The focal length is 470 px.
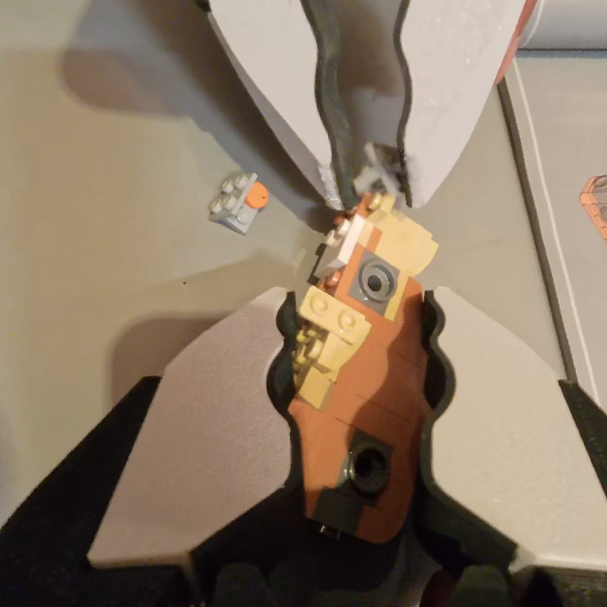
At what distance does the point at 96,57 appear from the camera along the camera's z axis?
0.582 ft

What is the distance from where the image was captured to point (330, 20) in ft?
0.375

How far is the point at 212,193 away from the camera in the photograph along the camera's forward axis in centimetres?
16.4

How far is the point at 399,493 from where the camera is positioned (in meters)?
0.118

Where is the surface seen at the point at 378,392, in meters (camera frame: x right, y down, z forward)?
(0.021, 0.025, 0.123)

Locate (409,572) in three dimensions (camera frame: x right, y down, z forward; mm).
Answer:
(32, 79, 129)

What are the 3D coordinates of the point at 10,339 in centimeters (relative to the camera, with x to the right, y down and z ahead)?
(-8.3, 1.1, 14.7)

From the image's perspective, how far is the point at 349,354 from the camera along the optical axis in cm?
11.4

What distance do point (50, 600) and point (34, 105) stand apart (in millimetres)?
160

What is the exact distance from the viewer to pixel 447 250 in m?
0.161

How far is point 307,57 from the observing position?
4.33 inches

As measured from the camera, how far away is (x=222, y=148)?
6.65 inches

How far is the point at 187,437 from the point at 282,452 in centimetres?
1.7

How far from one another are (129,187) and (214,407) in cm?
10.2

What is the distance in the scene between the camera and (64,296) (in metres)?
0.151
